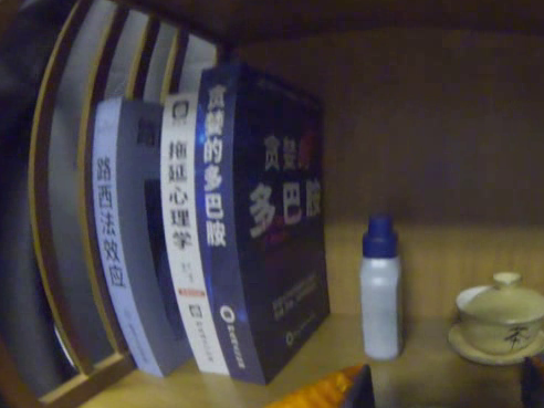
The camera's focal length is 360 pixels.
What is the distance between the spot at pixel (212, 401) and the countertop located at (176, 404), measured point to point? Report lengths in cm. 3.3
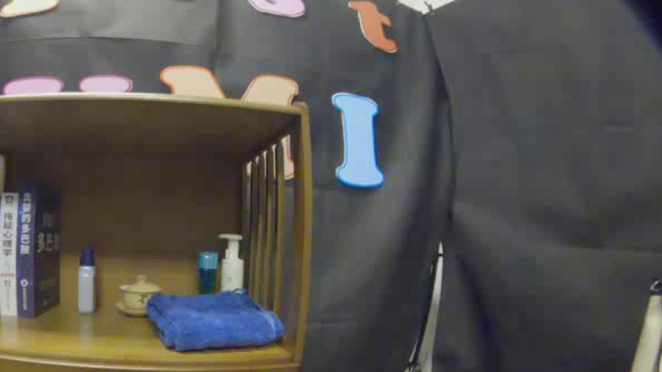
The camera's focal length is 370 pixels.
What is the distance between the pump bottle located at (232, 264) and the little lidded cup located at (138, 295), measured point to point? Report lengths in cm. 19.7
